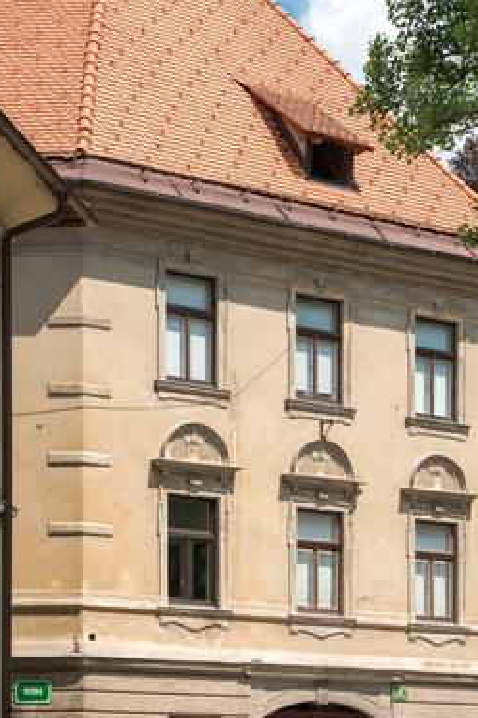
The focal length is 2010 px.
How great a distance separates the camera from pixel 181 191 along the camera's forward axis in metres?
29.1

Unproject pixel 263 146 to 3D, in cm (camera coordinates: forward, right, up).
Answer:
(3154, 39, 330)

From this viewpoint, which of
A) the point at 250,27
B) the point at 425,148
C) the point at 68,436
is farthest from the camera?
the point at 250,27

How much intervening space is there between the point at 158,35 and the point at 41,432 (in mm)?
7571

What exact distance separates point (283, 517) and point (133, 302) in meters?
3.99

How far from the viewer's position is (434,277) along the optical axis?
31.9 meters

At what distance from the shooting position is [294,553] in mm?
29952

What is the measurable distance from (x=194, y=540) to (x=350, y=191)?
21.2 feet

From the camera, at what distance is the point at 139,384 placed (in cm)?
2871

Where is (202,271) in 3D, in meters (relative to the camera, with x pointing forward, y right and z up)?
(29.69, -0.53, 1.28)

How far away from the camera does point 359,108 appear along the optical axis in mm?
20173

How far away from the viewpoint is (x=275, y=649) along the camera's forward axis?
1165 inches

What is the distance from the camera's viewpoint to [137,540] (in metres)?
28.3

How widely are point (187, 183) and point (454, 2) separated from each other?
33.6 feet

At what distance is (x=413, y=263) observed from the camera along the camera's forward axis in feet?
104

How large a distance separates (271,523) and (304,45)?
32.0ft

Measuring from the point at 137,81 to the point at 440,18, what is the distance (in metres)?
11.8

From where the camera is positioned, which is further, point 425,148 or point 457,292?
point 457,292

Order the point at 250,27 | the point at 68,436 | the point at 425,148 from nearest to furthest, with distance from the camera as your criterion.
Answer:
the point at 425,148
the point at 68,436
the point at 250,27

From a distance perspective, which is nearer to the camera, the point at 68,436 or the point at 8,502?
the point at 8,502

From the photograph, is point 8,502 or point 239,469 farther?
point 239,469

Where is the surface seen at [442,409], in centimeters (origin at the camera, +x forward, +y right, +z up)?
(3213, 326, -81)

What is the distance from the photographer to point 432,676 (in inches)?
1223
